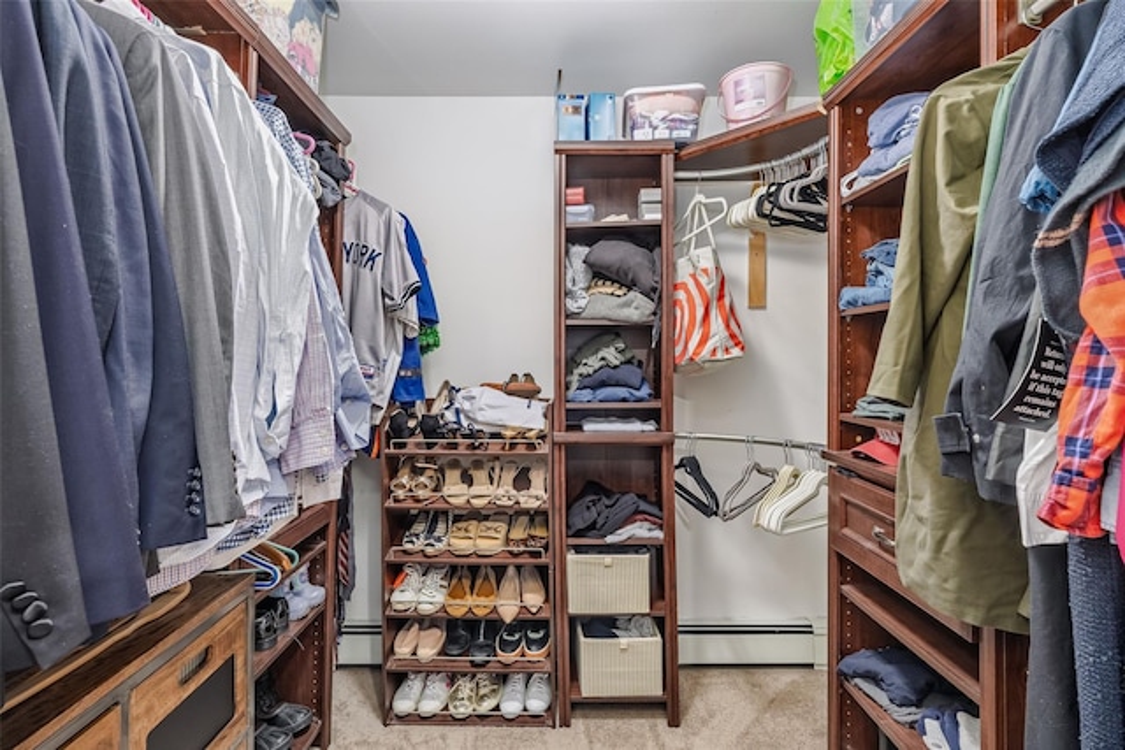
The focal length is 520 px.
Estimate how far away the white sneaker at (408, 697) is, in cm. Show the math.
Opposite edges: (414, 672), (400, 717)
Physical span parallel to the image plane ≈ 16.1 cm
Span in the image = √((414 - 400)² + (717 - 672)²) = 47 px
Depth = focal length × physical span / span in the image = 520 × 16.1 / 47 = 178.1 cm
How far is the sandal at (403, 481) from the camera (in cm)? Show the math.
Opposite edges: (404, 458), (399, 499)
Physical span parallel to the image plane ≈ 14.5 cm
Span in the image = √((404 - 399)² + (499 - 458)²) = 41 px
Depth = focal length × physical span / span in the image = 520 × 14.5 / 41 = 183.9 cm
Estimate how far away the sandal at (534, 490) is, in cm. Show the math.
Opposite edges: (534, 463), (535, 508)
Physical span parallel to the image plane ≈ 16.2 cm
Span in the image = √((535 - 534)² + (508 - 463)²) = 45 px
Depth = focal length × physical span / span in the image = 520 × 16.2 / 45 = 187.2 cm
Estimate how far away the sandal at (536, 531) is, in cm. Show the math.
Opposite edges: (540, 512), (537, 549)
Physical span parallel to the image plane ≈ 13.2 cm
Span in the image = √((540 - 537)² + (549 - 512)²) = 37 px
Depth = focal length × physical span / span in the image = 520 × 13.2 / 37 = 185.5 cm
